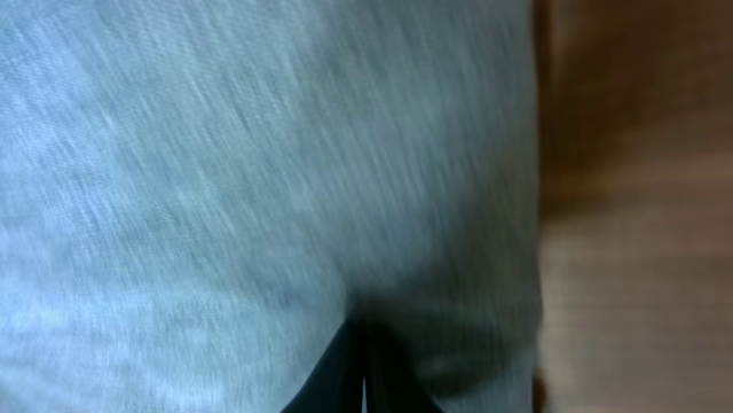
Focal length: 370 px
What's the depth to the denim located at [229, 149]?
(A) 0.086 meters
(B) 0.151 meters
A
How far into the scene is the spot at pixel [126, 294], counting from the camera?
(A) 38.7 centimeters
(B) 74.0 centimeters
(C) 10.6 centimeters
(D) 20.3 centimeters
C
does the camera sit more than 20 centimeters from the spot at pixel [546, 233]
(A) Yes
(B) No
B
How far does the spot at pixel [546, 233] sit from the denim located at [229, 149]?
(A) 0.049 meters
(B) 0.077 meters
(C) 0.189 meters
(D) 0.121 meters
B
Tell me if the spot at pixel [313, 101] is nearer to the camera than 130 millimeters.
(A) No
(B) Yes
B
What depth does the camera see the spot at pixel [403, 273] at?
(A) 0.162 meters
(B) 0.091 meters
B
